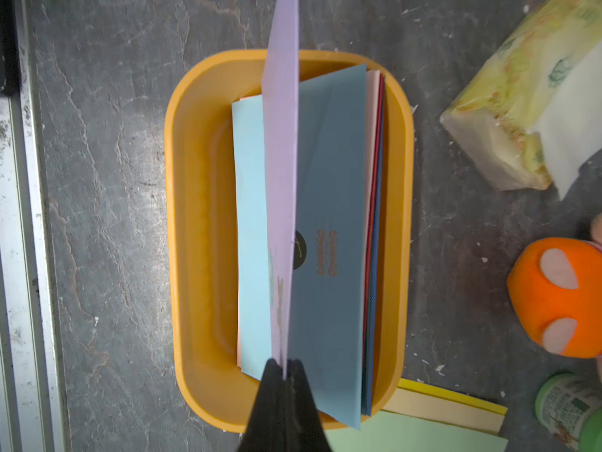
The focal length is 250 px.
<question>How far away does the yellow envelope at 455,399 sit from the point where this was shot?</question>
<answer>270 millimeters</answer>
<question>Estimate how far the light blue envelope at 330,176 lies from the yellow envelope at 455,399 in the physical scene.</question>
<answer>264 millimeters</answer>
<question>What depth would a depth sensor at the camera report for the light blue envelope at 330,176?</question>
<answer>166 millimeters</answer>
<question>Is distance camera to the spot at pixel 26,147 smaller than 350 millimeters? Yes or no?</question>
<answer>yes</answer>
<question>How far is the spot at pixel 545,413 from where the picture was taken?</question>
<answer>267 millimeters</answer>
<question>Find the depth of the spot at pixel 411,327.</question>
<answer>258 millimeters</answer>
